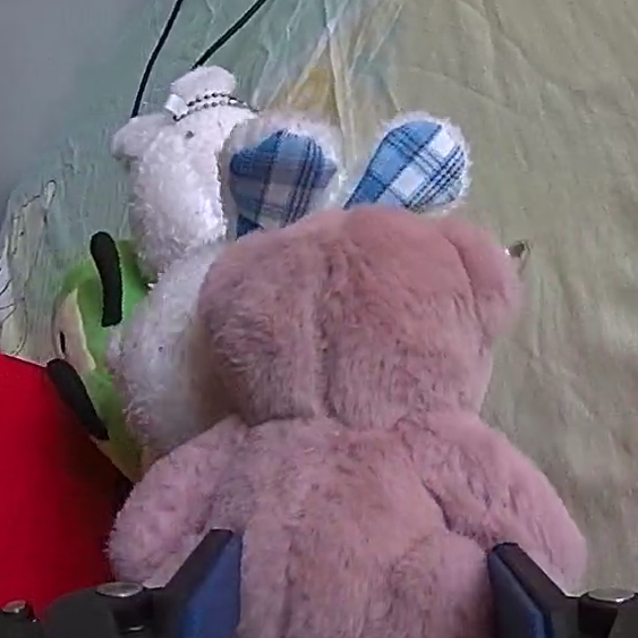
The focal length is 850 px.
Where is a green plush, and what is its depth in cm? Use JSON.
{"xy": [104, 273], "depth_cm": 33.6}
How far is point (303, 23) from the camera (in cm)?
42.7
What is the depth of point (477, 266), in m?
0.18
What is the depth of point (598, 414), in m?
0.22
